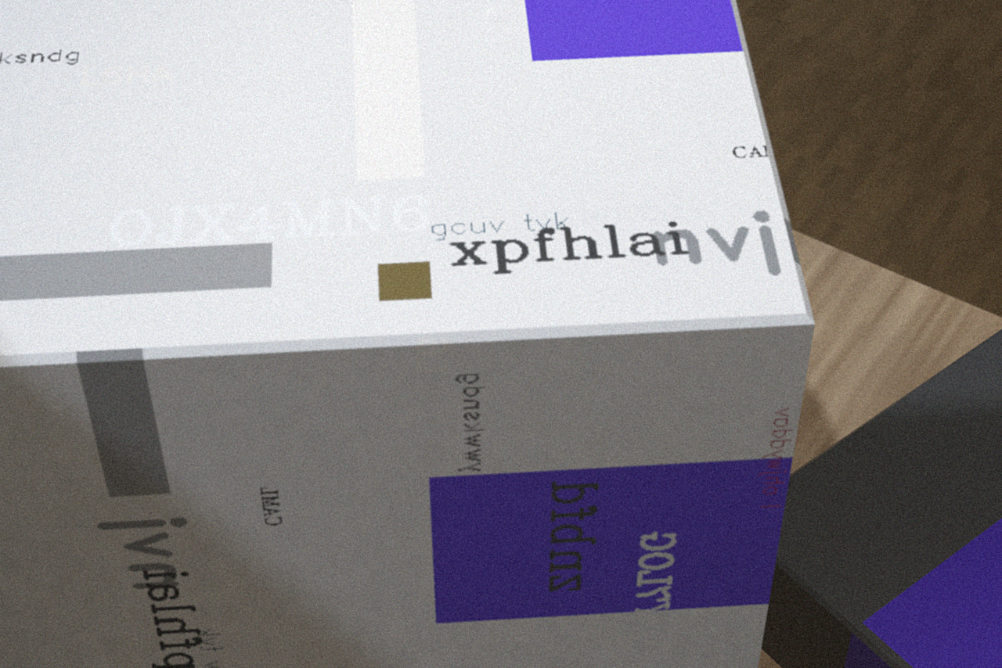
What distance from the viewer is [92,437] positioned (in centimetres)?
19.8

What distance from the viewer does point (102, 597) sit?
0.217 m

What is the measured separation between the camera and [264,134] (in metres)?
0.211

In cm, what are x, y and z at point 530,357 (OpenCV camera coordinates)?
(0.3, 0.2, 19.3)

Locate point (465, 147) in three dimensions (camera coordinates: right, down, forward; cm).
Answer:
(-0.4, -2.0, 20.9)

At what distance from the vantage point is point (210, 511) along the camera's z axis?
208mm

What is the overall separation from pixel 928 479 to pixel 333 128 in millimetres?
177

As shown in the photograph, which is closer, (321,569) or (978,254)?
(321,569)

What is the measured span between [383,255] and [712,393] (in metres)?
0.036

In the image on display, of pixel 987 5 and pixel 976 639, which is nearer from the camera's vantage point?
pixel 976 639

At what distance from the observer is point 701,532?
0.216 metres

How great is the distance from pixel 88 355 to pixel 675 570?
0.072 metres

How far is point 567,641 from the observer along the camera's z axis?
0.230 meters

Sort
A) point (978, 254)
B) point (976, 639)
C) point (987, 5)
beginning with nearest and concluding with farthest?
point (976, 639)
point (978, 254)
point (987, 5)

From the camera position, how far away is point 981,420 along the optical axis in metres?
0.362

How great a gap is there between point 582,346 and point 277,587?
50mm

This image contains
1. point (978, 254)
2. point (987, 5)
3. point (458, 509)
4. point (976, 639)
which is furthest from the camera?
point (987, 5)

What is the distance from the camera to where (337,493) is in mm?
207

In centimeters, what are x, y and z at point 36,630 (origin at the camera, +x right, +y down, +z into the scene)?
(-5.3, 3.4, 22.1)

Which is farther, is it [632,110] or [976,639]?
[976,639]

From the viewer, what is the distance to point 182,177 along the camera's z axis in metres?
0.206

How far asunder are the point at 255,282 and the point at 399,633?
52 mm

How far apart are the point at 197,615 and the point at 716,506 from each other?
0.197 ft
